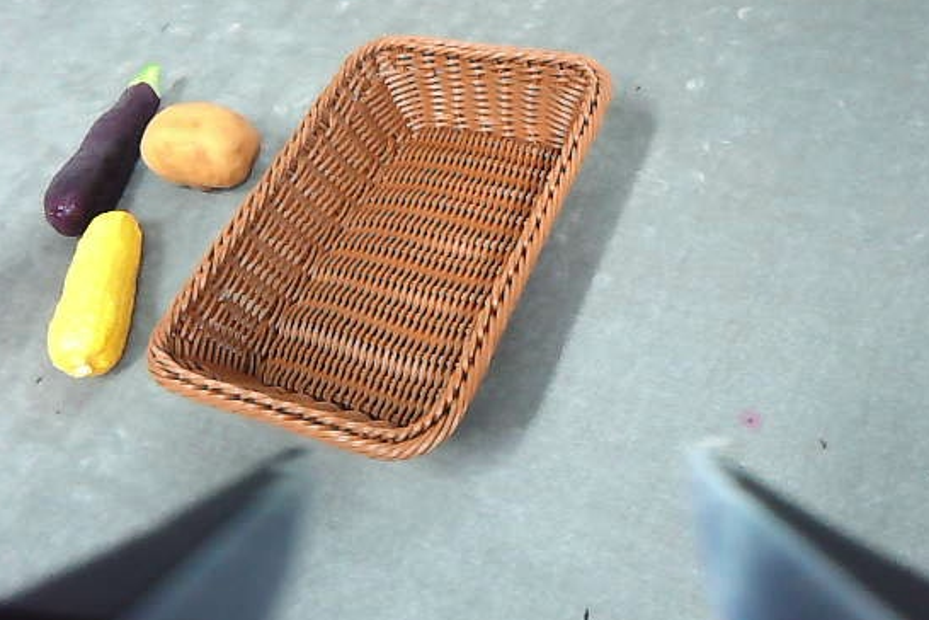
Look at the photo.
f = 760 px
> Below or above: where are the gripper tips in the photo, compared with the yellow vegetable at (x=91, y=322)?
Below.
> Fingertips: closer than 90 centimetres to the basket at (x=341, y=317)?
Yes.
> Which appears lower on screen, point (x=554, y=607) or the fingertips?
Point (x=554, y=607).
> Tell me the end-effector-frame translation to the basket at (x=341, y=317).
Left: 10.9 centimetres; down: 10.3 centimetres; forward: 33.4 centimetres.
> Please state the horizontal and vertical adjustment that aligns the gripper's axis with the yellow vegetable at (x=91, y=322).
Left: 26.5 centimetres; down: 10.6 centimetres.
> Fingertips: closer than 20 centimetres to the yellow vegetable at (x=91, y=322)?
No.
